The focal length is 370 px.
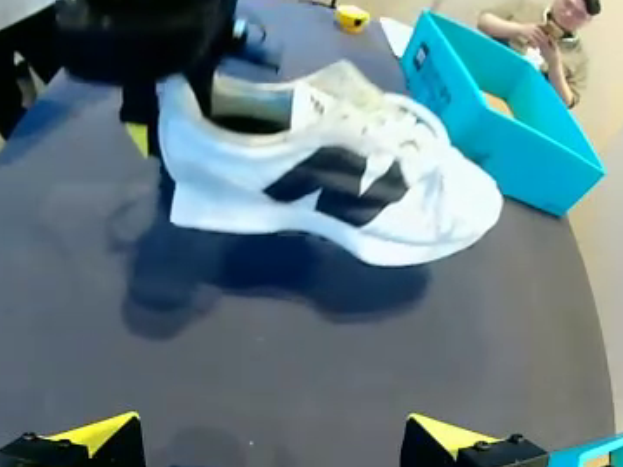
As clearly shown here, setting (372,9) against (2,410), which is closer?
(2,410)

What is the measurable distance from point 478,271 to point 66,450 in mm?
478

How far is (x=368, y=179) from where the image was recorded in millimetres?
249

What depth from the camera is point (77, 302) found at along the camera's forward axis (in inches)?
11.74

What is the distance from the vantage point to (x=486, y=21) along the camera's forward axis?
4.544 feet

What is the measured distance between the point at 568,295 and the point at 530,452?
0.560m

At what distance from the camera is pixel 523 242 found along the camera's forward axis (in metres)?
0.513

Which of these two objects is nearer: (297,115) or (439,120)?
(297,115)

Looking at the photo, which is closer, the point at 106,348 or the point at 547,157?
the point at 106,348

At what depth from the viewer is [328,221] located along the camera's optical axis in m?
0.268

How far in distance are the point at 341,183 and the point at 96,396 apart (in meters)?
0.271

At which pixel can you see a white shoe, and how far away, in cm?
(337, 177), 24.4 cm

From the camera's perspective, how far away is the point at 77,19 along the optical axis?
104 mm

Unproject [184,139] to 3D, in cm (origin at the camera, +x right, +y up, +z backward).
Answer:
(-8.1, 6.4, -22.6)

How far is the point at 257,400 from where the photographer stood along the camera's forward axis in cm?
29.6

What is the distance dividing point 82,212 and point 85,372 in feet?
0.600

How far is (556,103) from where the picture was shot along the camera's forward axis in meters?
0.608

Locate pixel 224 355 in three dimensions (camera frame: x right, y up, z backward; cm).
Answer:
(-7.8, -10.9, -31.1)
